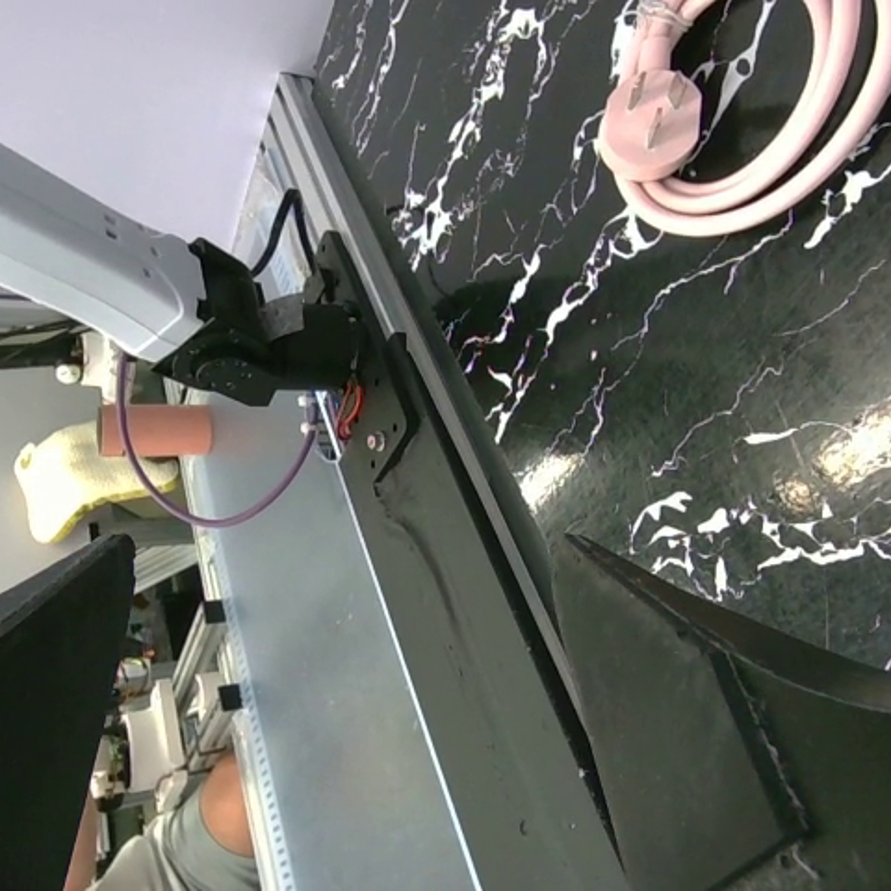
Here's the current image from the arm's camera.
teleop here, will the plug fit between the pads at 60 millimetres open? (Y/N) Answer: Y
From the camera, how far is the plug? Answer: 265 millimetres
